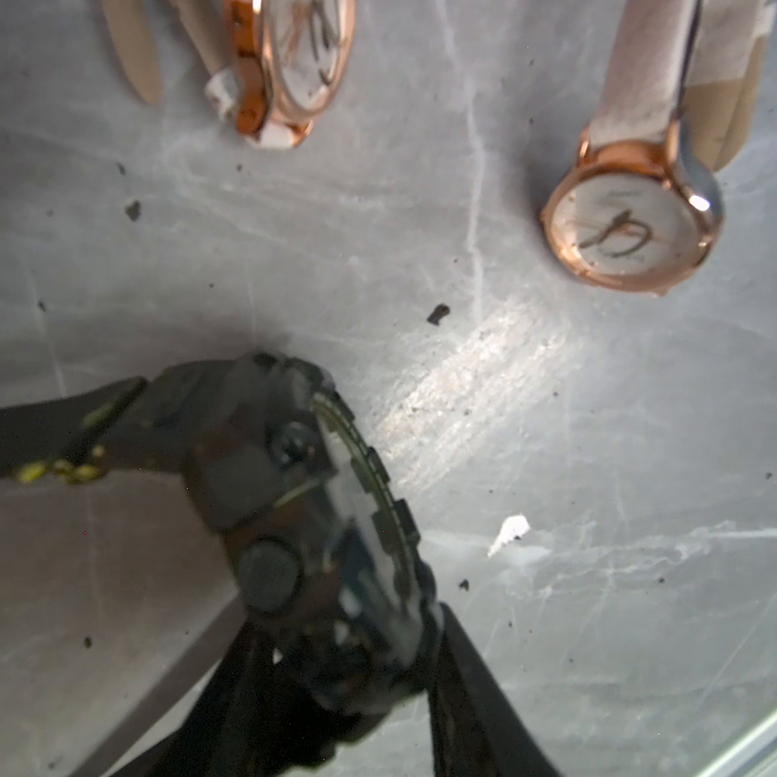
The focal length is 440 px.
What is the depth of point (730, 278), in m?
0.11
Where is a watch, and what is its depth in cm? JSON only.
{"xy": [287, 36], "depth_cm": 7.4}
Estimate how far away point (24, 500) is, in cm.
9.6
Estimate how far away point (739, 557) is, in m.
0.13
